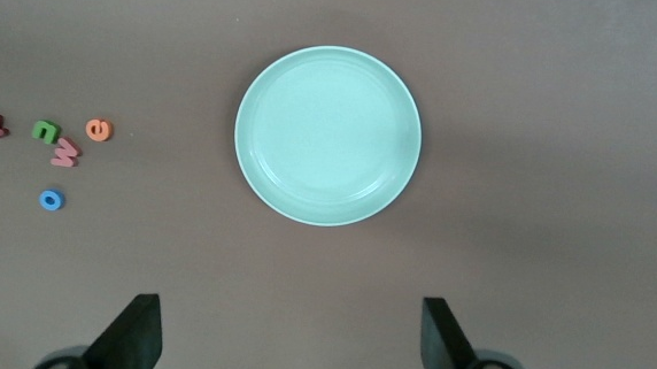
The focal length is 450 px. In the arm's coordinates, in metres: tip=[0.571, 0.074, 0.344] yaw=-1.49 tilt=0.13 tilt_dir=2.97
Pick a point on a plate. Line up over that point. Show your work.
Plate: at (327, 125)
Where the gripper would land: (321, 126)
Offset right in the image ≈ 0.008 m
Offset up in the image ≈ 0.001 m
Image right, in the arm's axes = (cos(yaw), sin(yaw)) = (cos(-1.49), sin(-1.49)) = (0.081, -0.997)
Image up, in the arm's axes = (-sin(yaw), cos(yaw)) = (0.997, 0.081)
Move = offset right × image right + offset up × image up = 0.008 × (0.081, -0.997) + 0.001 × (0.997, 0.081) = (0.002, -0.008) m
Target = tip + move = (0.571, 0.074) + (0.002, -0.008) = (0.573, 0.066) m
Length of the move = √(0.002² + (-0.008)²) = 0.008 m
Already lined up (within 0.02 m)? 0.008 < 0.02, so yes
